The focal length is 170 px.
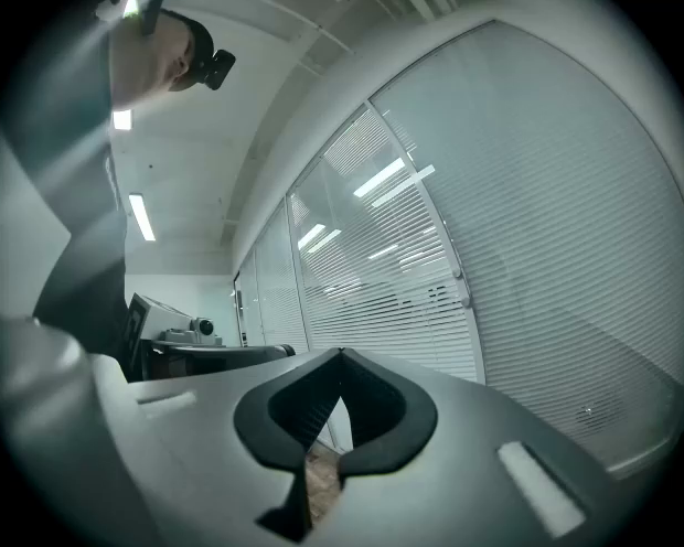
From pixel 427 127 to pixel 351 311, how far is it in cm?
97.3

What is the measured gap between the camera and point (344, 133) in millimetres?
909

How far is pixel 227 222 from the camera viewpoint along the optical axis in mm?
2811

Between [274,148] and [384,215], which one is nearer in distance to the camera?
[384,215]

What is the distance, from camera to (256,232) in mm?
2024

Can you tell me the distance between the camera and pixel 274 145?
5.755 ft

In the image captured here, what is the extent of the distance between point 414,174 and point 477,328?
639 millimetres

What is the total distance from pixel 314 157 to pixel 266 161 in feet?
4.28

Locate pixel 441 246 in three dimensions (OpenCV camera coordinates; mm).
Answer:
(371, -101, 560)

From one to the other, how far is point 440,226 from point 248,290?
8.390 ft

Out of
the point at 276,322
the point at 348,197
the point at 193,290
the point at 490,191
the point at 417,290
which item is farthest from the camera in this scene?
the point at 193,290

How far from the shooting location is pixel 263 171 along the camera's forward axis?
1980mm

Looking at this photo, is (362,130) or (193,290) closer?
(362,130)

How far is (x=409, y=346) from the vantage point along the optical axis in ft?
2.14

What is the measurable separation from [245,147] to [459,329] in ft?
8.87

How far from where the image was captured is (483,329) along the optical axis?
1.448 ft

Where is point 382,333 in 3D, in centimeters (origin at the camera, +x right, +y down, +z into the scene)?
(19.1, 28.6, 75.2)

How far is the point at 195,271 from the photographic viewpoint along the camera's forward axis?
9.355ft

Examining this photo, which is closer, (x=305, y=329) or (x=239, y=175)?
(x=305, y=329)

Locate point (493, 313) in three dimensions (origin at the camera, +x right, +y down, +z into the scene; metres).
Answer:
(0.492, 0.132, 0.420)

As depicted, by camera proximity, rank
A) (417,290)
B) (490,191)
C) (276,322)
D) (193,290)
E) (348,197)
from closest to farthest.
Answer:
(490,191), (417,290), (348,197), (276,322), (193,290)

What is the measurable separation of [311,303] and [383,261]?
62.8cm

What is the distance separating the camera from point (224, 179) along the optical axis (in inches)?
77.78
